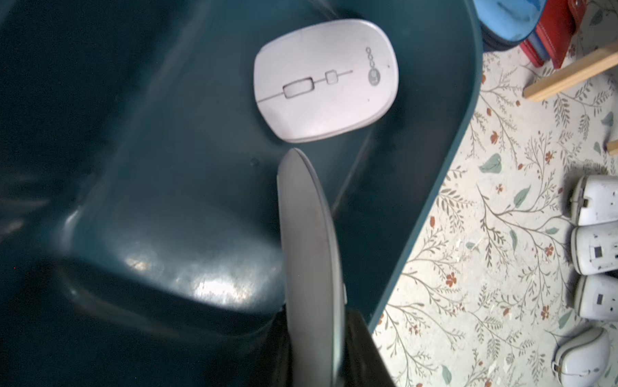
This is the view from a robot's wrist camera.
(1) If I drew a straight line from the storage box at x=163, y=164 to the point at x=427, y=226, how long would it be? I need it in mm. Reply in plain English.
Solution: A string stretched from the storage box at x=163, y=164 to the point at x=427, y=226 would measure 206 mm.
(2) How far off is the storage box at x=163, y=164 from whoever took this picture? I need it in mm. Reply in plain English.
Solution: The storage box at x=163, y=164 sits 131 mm from the camera.
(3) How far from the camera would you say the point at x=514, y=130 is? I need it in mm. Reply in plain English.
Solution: From the viewpoint of this photo, the point at x=514, y=130 is 230 mm away.
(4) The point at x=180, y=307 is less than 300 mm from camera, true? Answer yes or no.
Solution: yes
